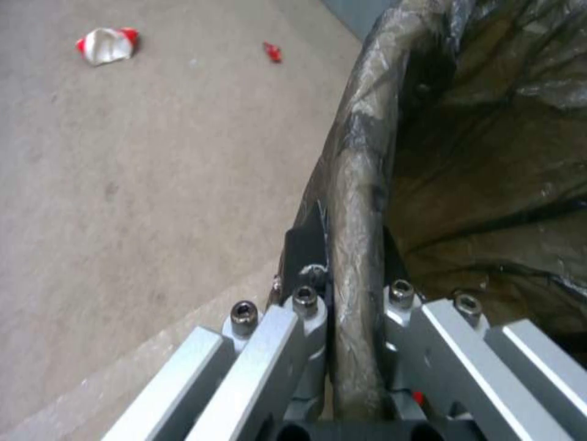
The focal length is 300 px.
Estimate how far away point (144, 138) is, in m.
0.676
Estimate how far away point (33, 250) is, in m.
0.547
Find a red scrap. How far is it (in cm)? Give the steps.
Location: (274, 52)
Opposite edges: (267, 42), (280, 61)
Apparent size = sqrt((280 - 267)**2 + (61 - 42)**2) = 23 px
True size ~ 6.1 cm
Depth = focal length * true size / apparent size = 300 * 6.1 / 23 = 79.6 cm
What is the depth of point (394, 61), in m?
0.127
